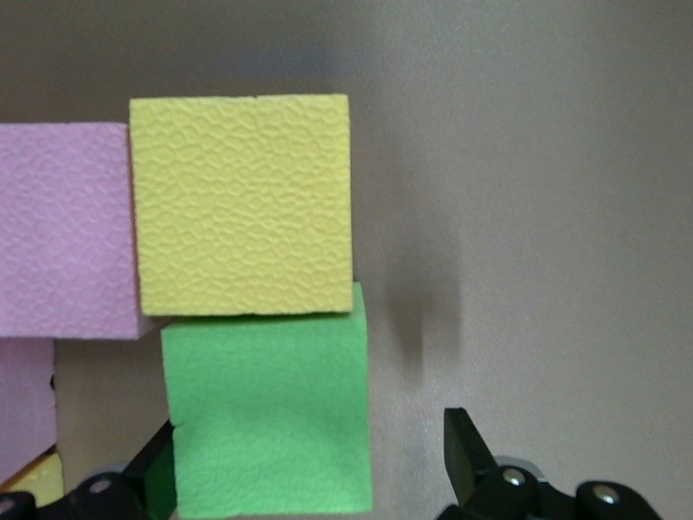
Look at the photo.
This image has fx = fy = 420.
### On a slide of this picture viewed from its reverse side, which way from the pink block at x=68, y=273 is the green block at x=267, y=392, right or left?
Left.

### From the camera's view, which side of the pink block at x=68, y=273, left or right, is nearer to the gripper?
Right.

